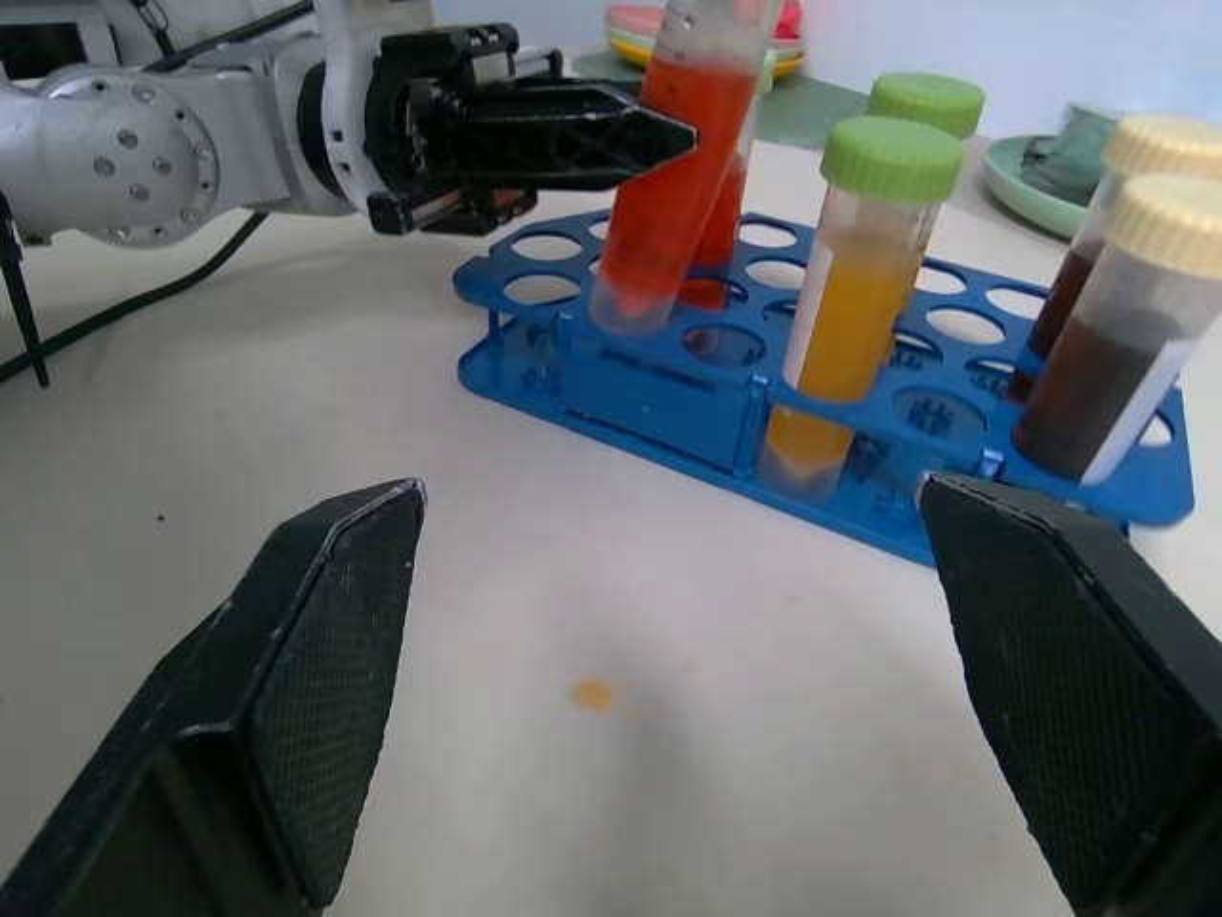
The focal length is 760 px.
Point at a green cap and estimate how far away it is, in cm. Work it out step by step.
Position in the image: (948, 104)
Edge pixels: (875, 85), (980, 114)
Apparent size = sqrt((980 - 875)^2 + (114 - 85)^2) = 109 px
Real size: about 3.4 cm
Depth = focal length * real size / apparent size = 760 * 3.4 / 109 = 23.7 cm
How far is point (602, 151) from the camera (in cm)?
22.0
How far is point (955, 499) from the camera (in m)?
0.090
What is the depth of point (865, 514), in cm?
24.2
